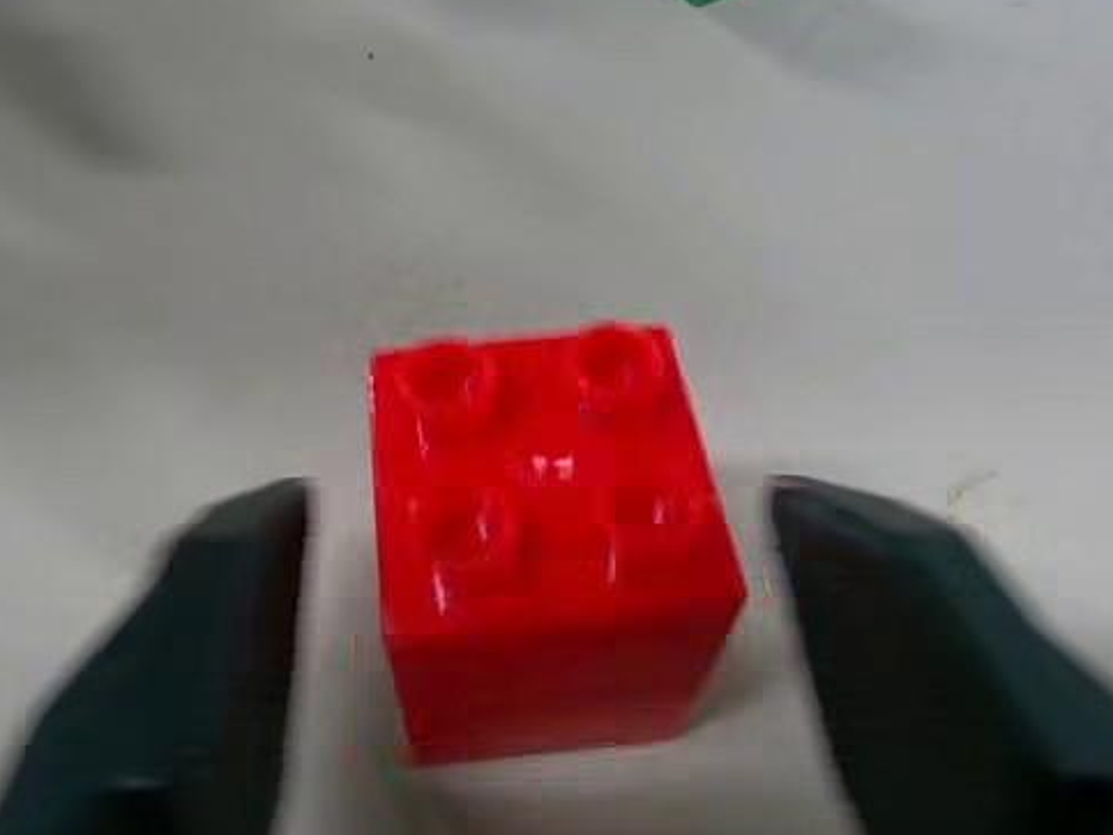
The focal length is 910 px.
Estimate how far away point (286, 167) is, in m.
0.159
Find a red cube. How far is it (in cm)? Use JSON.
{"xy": [563, 584], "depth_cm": 7.8}
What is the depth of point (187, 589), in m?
0.075
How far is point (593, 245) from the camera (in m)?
0.145
